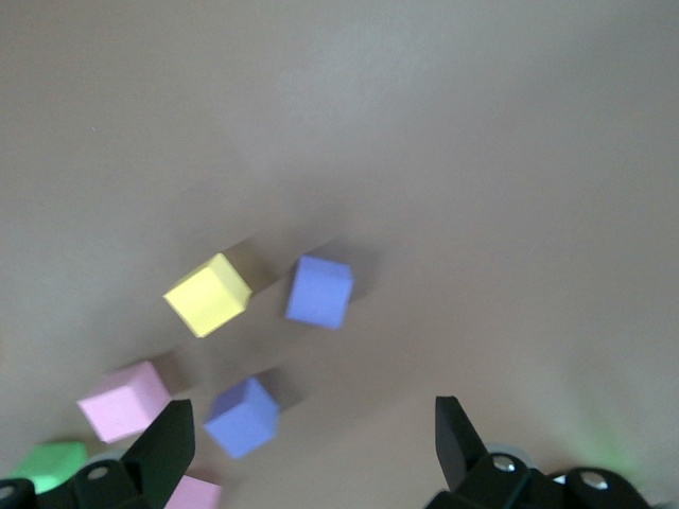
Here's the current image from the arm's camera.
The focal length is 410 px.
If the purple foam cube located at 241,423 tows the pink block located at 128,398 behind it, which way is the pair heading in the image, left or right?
right
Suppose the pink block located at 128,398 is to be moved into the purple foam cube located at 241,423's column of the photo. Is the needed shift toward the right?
yes
